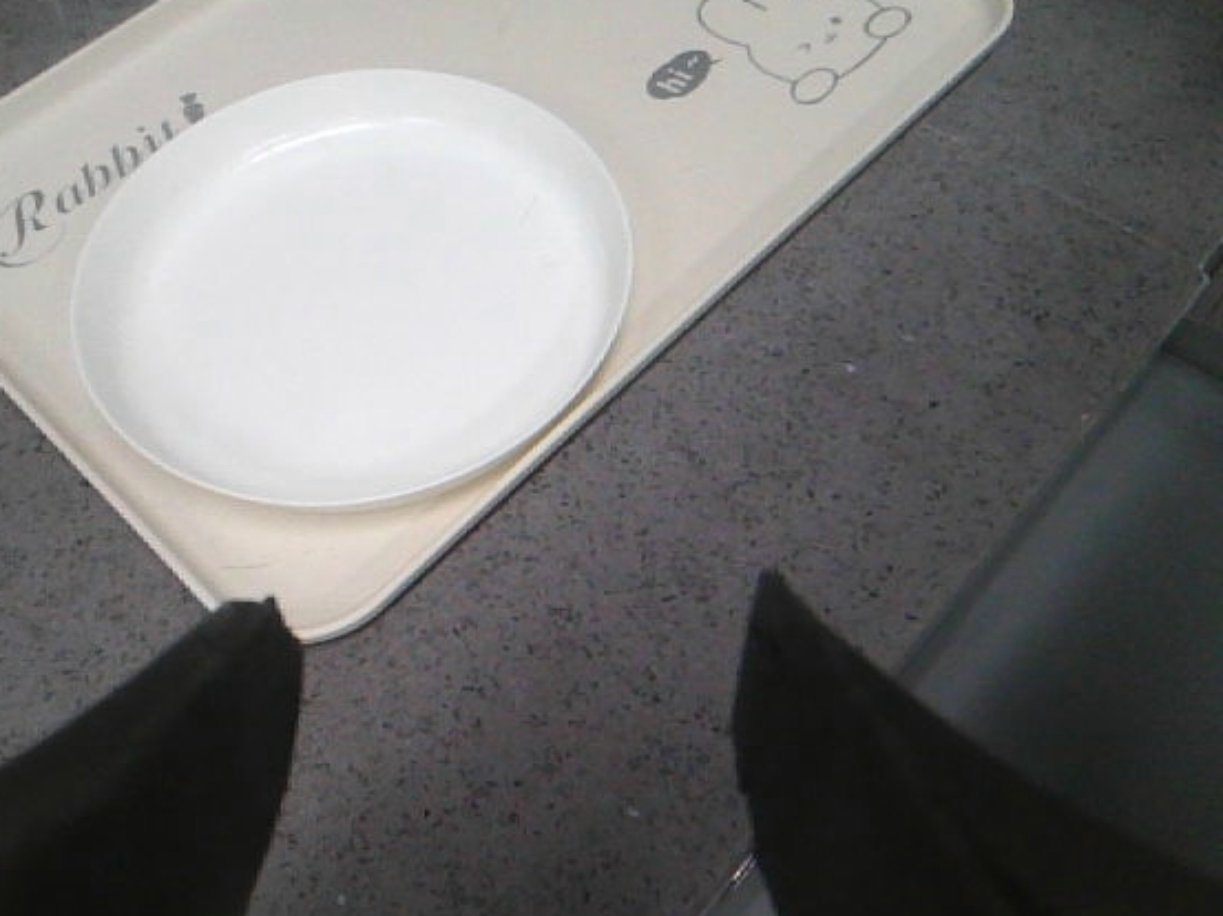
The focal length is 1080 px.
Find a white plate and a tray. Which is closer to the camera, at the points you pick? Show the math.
White plate: at (354, 286), depth: about 37.2 cm
Tray: at (733, 82), depth: about 41.6 cm
Compare the depths: 37.2 < 41.6
Closer: white plate
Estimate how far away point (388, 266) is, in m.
0.376
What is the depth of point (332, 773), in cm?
29.0
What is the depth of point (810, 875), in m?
0.100
